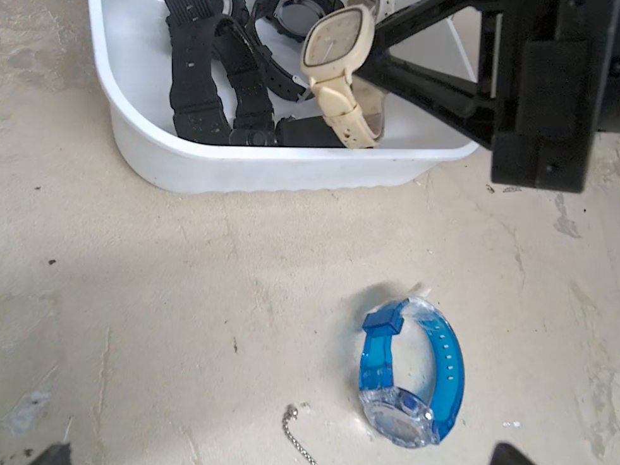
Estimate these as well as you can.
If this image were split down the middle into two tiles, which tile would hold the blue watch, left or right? right
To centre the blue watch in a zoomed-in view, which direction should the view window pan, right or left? right
